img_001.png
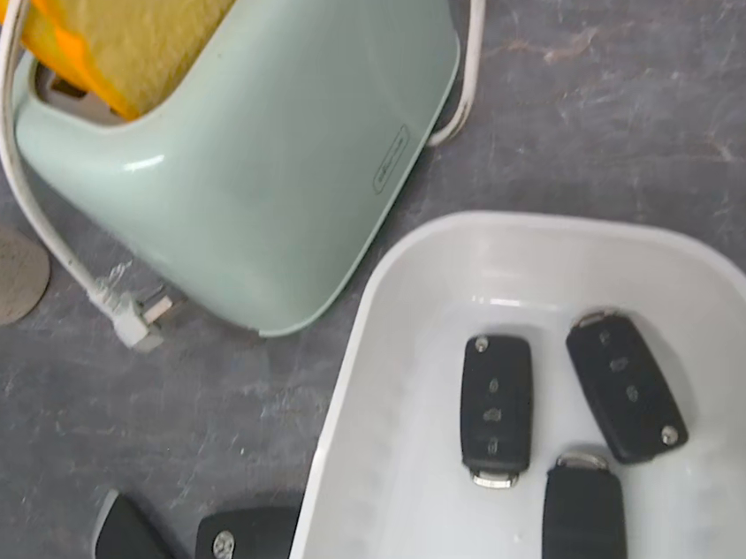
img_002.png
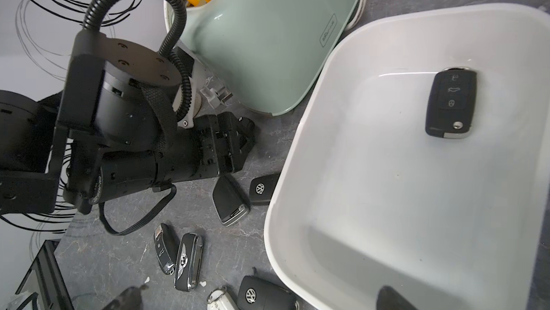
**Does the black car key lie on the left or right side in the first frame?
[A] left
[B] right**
B

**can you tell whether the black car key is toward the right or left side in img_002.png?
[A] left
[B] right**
B

